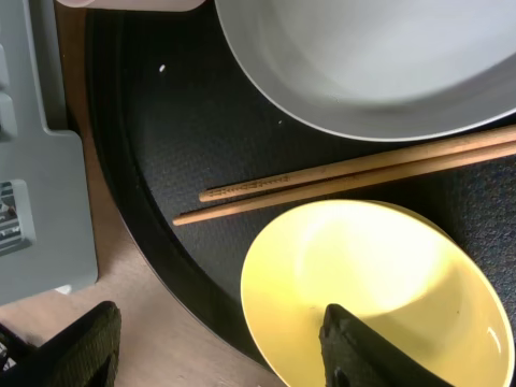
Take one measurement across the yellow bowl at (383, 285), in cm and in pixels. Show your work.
Physical span ≈ 11.4 cm
Edge pixels: (241, 293), (496, 293)
Span in pixels = 496 - 241 = 255 px
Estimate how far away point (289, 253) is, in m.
0.200
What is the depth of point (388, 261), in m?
0.189
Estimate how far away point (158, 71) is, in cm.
25.7
